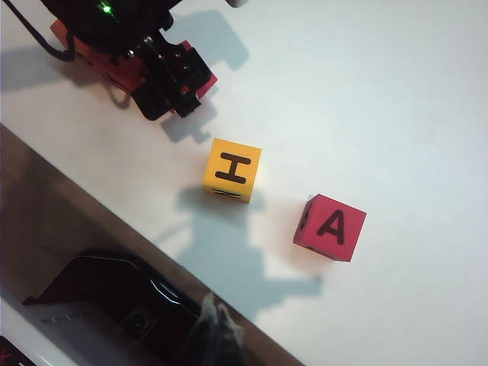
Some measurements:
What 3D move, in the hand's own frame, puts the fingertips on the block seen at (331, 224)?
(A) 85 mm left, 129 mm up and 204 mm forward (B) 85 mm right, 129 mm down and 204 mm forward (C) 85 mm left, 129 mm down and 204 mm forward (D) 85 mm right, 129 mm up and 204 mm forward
B
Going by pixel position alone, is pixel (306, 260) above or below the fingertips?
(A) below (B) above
B
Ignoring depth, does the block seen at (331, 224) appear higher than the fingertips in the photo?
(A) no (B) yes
B
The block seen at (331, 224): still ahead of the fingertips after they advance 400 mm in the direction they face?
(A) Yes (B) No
B
